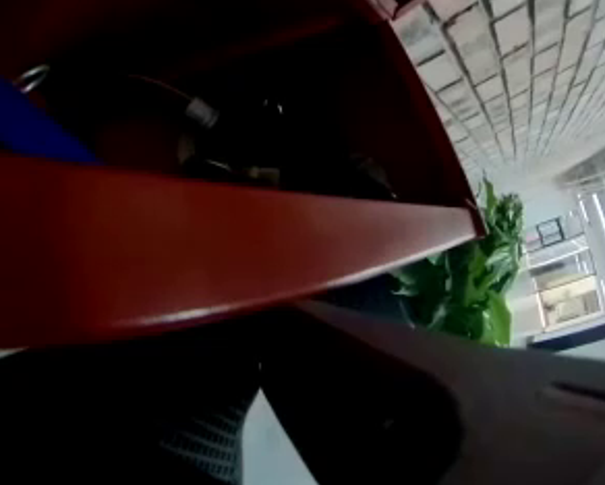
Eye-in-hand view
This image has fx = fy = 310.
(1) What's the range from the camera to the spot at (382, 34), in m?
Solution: ~0.191 meters
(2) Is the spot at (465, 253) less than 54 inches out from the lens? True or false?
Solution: true
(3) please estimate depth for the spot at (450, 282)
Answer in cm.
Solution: ~61.7 centimeters
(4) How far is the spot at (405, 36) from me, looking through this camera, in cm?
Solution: ~28.8 centimeters
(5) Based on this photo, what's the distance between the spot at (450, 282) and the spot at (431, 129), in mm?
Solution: ~509 millimeters
